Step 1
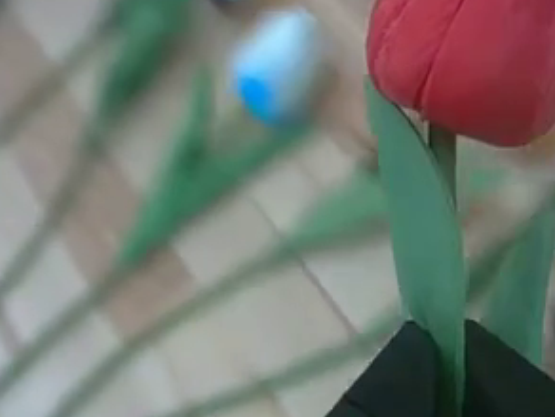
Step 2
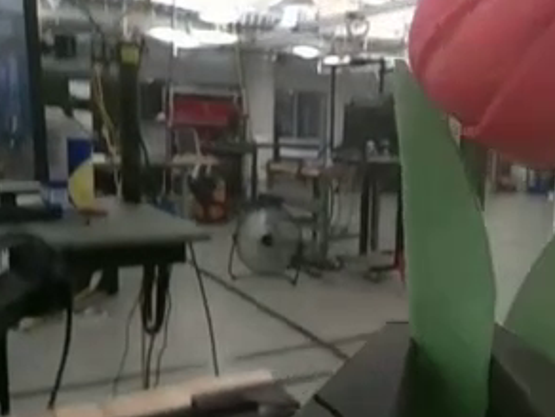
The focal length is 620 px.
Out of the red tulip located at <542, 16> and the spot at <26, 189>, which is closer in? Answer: The red tulip located at <542, 16>
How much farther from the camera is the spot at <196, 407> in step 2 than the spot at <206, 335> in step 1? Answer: 45.9cm
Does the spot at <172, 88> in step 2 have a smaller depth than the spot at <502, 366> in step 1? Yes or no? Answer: No
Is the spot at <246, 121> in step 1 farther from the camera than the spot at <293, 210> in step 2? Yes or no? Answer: No
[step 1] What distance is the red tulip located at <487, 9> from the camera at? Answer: 8.4cm
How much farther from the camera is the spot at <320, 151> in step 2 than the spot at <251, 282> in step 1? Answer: 486.0cm
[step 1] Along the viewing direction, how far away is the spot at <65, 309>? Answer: 31.2cm
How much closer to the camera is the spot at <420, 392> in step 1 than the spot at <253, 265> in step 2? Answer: 466.6cm
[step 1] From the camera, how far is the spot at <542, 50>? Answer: 8.4cm
